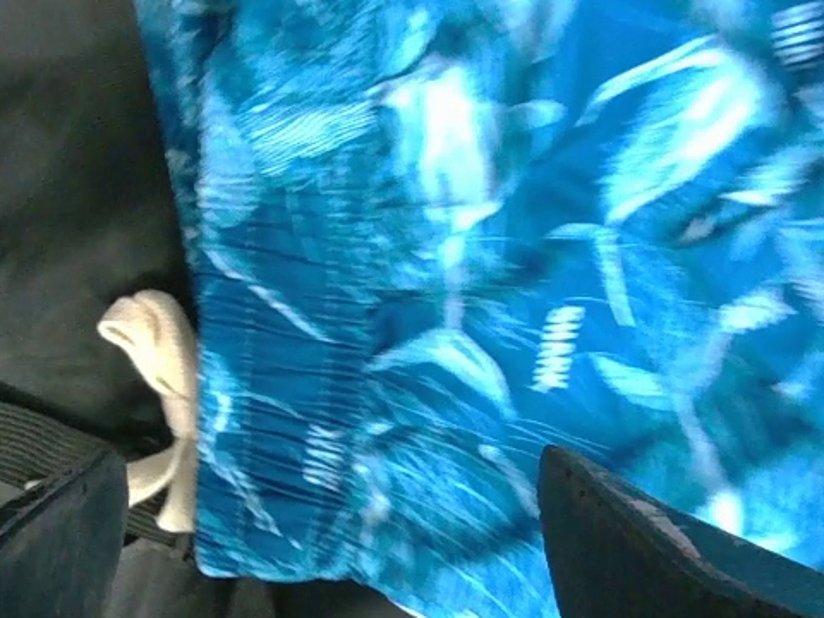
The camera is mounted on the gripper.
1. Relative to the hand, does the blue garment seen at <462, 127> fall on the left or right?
right
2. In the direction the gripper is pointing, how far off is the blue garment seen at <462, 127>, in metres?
0.072
